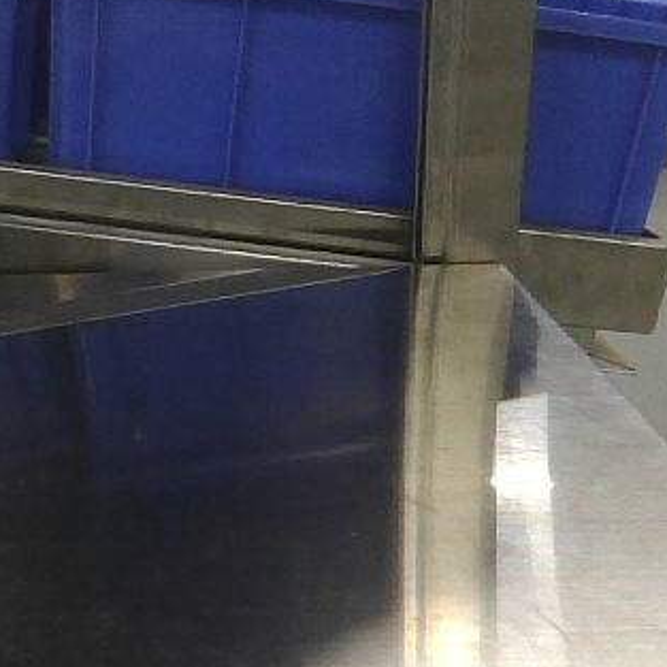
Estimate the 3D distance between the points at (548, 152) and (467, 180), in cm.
11.7
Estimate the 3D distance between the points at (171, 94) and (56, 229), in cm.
12.7
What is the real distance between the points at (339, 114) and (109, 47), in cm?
16.9
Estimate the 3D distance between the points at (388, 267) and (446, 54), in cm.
15.2
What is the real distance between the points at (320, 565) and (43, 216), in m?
0.465
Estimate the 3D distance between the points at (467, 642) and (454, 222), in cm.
44.1
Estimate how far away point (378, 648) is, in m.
0.315
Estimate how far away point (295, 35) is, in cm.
73.3
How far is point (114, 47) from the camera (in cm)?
73.8
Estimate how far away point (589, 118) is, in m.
0.767
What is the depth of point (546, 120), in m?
0.765
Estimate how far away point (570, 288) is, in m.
0.765
